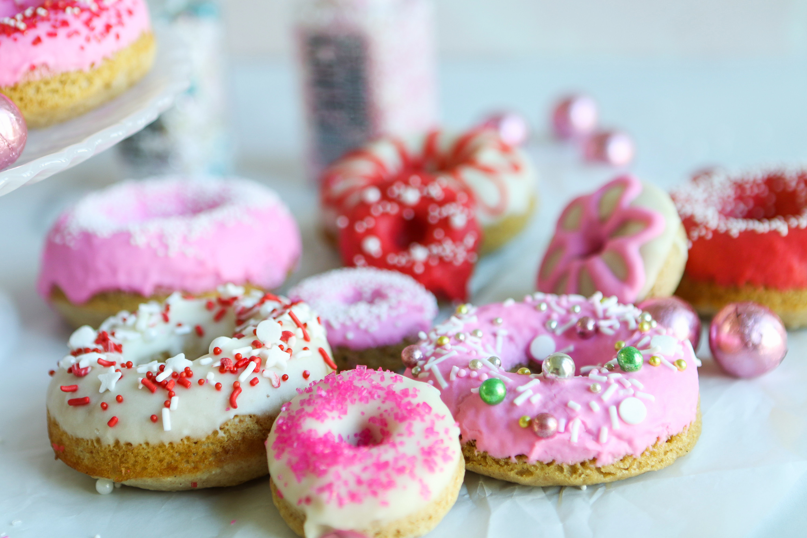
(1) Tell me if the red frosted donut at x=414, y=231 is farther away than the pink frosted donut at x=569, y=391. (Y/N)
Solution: Y
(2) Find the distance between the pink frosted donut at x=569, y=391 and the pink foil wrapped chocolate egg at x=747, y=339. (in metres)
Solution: about 0.070 metres
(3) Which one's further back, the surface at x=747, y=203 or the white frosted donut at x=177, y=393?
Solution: the surface at x=747, y=203
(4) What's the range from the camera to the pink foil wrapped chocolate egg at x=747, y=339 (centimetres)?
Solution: about 33.2 centimetres
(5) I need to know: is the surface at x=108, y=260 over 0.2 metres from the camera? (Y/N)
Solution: Y
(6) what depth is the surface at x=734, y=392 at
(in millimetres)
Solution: about 336 millimetres
